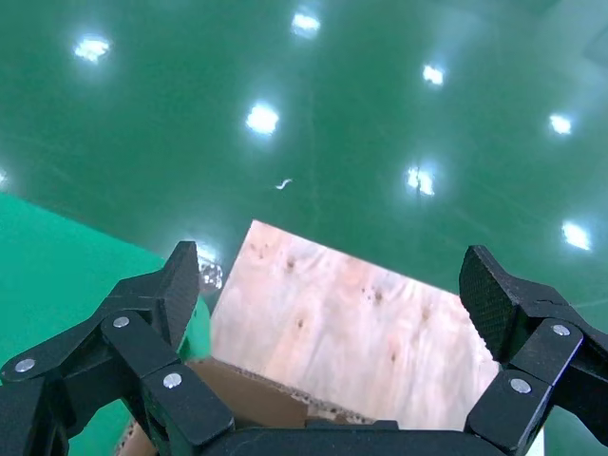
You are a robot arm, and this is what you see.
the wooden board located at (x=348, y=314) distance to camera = 58.6 cm
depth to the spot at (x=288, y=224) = 63.2 cm
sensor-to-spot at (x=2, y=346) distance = 48.0 cm
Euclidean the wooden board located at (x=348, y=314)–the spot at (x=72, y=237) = 39.0 cm
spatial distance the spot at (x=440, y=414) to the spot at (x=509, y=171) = 47.0 cm
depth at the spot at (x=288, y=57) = 79.2 cm
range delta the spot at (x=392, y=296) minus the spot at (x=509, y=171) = -16.4 cm
